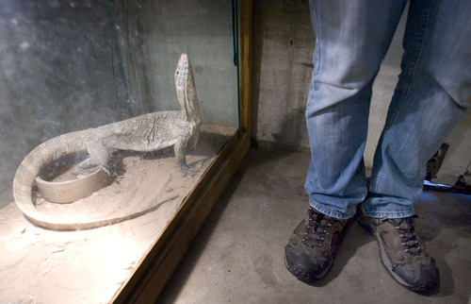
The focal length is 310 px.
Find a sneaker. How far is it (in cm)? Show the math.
Location: (402, 252)
Opposite edges: (361, 211), (431, 290)
Apparent size = √((431 - 361)² + (290 - 211)²) = 106 px
Real size ≈ 25.0 cm
Distance = focal length × real size / apparent size = 310 × 25.0 / 106 = 73.1 cm
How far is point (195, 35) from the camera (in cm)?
96.7
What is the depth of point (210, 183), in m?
0.92
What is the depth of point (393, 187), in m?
0.73
